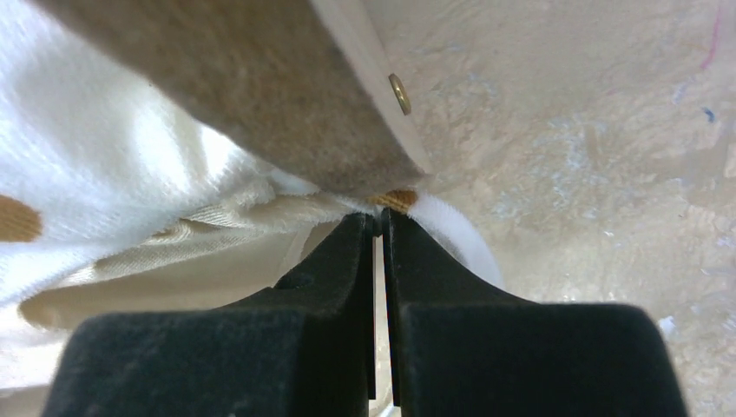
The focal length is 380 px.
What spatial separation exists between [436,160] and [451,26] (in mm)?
70

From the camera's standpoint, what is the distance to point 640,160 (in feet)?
0.621

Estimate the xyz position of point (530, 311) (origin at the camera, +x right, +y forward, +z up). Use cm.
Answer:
(1.5, 3.6, -0.9)

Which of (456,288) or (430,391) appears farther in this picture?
(456,288)

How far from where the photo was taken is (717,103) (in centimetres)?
18.2

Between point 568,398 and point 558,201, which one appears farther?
point 558,201

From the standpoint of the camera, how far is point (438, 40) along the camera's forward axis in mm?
199

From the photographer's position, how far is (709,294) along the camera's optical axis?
0.614ft

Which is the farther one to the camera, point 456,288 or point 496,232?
point 496,232

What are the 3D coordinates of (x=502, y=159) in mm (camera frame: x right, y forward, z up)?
(68, 199, 29)

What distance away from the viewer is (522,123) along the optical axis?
196 mm

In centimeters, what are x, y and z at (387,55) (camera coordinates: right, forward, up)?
(0.7, 20.2, 8.5)

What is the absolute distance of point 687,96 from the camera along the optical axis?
0.184 metres

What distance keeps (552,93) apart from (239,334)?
0.664ft

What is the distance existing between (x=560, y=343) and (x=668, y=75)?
0.700 feet

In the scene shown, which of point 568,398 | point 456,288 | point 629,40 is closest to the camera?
point 568,398

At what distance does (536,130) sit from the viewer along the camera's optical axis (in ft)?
0.642

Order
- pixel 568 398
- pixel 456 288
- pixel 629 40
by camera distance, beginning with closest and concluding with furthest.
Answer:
1. pixel 568 398
2. pixel 456 288
3. pixel 629 40

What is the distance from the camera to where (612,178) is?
192 mm

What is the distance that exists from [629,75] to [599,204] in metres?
0.066

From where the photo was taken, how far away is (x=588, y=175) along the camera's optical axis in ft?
0.635

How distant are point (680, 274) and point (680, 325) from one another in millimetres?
26
